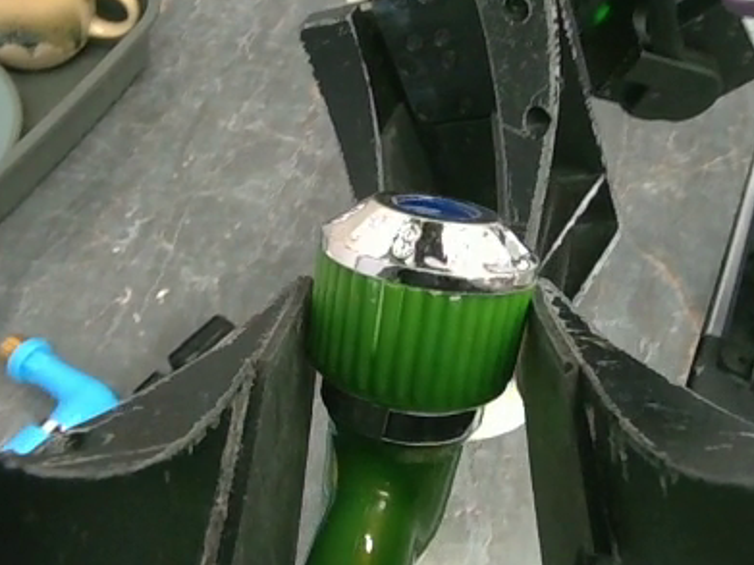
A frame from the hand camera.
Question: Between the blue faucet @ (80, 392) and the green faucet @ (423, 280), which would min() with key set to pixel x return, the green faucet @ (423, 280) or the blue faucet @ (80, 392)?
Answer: the blue faucet

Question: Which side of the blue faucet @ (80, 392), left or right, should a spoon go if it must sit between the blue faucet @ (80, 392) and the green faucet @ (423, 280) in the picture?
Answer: right

